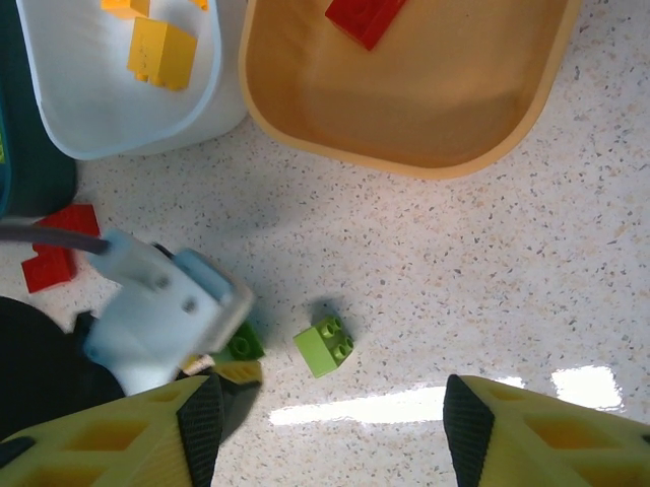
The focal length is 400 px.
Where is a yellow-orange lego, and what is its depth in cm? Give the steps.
Position in the image: (160, 56)
Edges: (155, 85), (167, 23)
Size in pixels = sqrt((167 - 155)^2 + (85 - 23)^2) = 63 px
Physical size ≈ 4.3 cm
Depth = focal length * physical size / size in pixels = 400 * 4.3 / 63 = 27.3 cm
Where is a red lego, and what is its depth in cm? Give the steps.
Position in the image: (51, 269)
Edges: (24, 276), (73, 260)
Size in pixels = sqrt((73 - 24)^2 + (276 - 260)^2) = 52 px
Physical size ≈ 4.7 cm
Depth = focal length * physical size / size in pixels = 400 * 4.7 / 52 = 36.2 cm
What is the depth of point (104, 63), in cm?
33.6
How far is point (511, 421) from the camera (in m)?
0.066
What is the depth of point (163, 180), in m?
0.335
